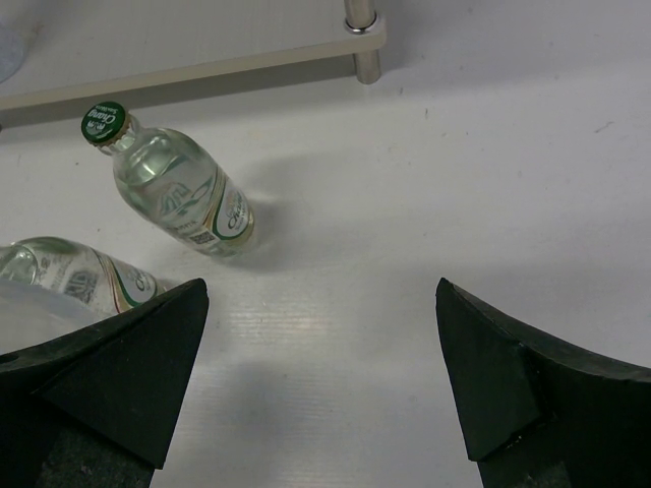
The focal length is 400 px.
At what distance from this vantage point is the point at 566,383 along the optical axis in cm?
6.4

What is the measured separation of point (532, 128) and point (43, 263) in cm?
38.5

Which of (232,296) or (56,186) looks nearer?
(232,296)

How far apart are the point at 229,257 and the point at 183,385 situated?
0.242 meters

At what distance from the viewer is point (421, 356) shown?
0.996 ft

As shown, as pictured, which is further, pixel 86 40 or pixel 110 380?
pixel 86 40

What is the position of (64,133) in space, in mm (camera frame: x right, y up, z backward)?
(-311, 125, -456)

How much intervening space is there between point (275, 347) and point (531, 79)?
1.092 feet

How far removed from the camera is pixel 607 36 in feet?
1.205

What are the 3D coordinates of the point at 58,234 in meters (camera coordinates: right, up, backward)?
(-0.285, 0.008, -0.409)

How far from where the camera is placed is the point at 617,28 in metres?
0.368

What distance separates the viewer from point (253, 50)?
35.7cm

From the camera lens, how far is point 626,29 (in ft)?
1.200

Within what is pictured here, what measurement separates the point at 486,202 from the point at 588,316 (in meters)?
0.114

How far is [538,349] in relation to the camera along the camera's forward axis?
0.273 ft

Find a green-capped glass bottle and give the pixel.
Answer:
(177, 193)

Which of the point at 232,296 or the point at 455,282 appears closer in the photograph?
the point at 455,282

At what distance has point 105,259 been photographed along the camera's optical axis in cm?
28.3
